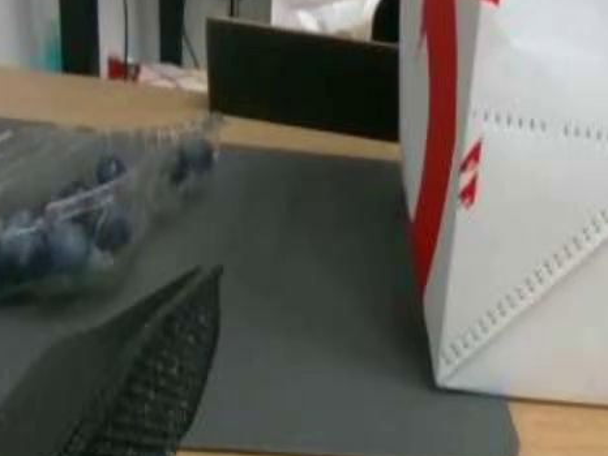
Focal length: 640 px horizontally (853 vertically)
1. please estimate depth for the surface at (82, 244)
About 13.0 in
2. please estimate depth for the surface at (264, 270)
About 15.2 in
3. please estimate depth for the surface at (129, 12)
About 50.0 in
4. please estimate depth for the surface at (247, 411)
About 10.4 in
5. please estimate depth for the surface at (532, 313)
About 10.2 in
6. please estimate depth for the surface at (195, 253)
About 15.7 in
